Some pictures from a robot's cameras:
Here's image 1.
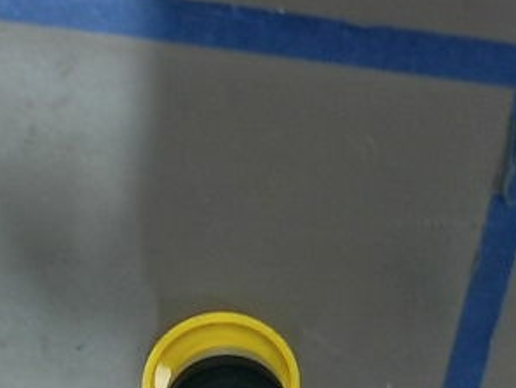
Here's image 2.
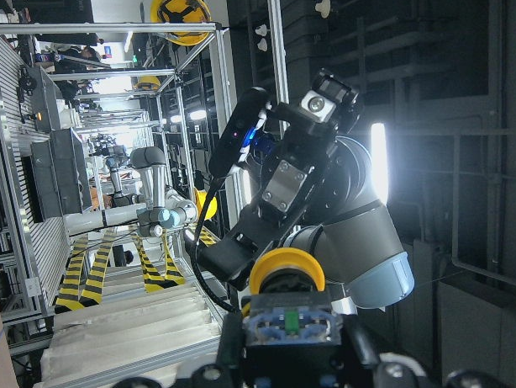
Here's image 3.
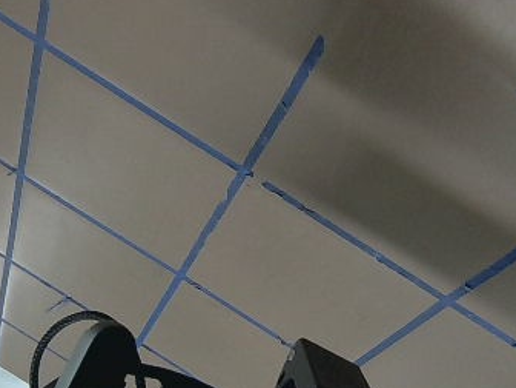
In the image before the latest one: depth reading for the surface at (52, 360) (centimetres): 245
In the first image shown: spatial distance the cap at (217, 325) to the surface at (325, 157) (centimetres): 5
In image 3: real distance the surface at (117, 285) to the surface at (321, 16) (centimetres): 56
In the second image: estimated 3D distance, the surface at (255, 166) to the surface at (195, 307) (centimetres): 293
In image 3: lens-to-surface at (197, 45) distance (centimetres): 63
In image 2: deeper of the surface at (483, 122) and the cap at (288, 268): surface at (483, 122)
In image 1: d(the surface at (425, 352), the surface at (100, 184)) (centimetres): 9
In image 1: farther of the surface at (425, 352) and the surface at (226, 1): surface at (425, 352)
